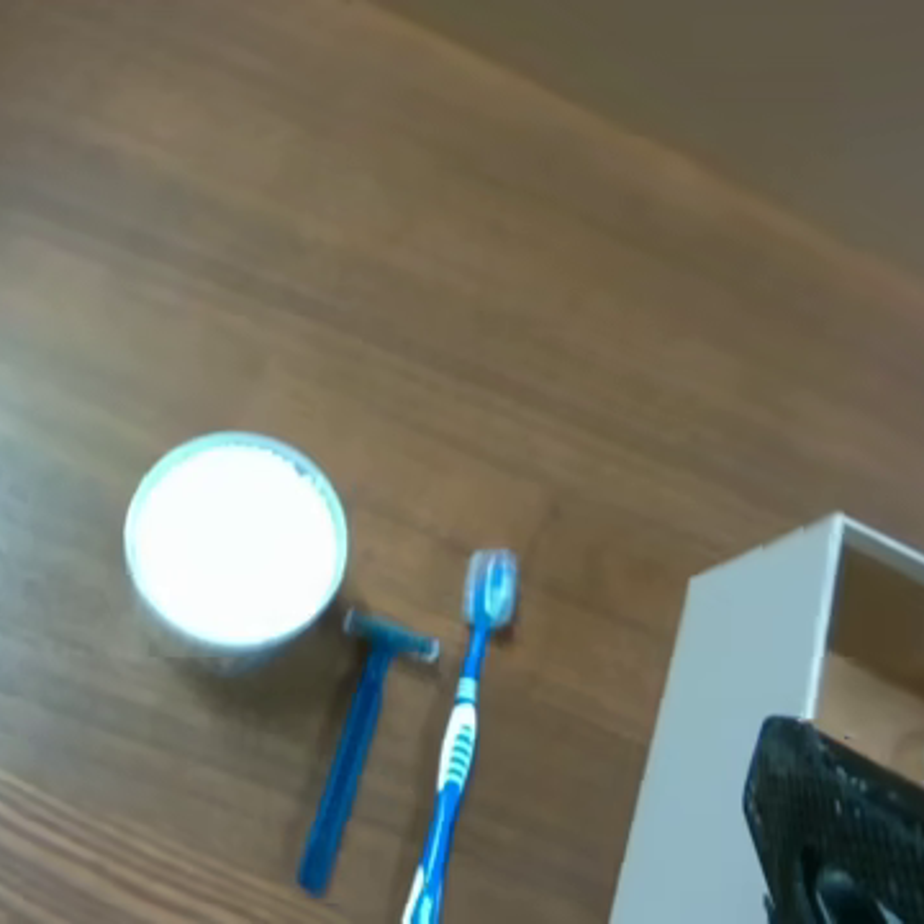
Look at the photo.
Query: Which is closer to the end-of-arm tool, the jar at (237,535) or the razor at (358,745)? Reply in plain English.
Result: The jar is closer.
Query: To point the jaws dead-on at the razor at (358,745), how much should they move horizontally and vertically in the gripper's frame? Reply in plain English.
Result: Shift 0.2 cm to the right and 19.3 cm down.
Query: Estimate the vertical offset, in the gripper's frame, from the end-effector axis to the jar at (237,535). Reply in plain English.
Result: In gripper coordinates, the vertical correction needed to align with the jar at (237,535) is 8.6 cm down.
